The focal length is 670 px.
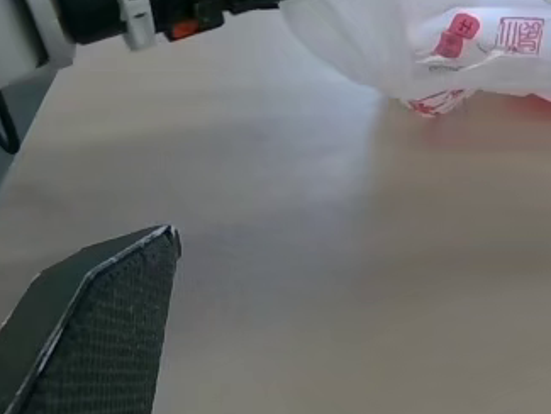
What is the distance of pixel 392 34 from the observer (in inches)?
13.14

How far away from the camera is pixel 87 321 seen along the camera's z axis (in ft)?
0.244

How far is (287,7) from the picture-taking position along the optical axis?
0.331 m

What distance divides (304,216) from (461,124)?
0.141 meters

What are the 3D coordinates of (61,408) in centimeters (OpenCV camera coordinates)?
(-2.1, 2.0, 6.8)

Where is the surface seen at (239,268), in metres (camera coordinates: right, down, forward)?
(-0.014, 0.026, 0.285)

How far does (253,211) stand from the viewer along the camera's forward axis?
32.8 centimetres

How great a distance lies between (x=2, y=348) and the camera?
0.069m

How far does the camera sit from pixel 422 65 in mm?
341

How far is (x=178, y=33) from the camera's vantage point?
305 millimetres

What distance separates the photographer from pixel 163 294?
9.8cm

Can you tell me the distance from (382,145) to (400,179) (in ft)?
0.132

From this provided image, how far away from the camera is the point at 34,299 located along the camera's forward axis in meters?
0.075

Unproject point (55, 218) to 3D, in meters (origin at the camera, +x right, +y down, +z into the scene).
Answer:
(-0.104, 0.005, 0.334)

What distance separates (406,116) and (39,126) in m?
0.227
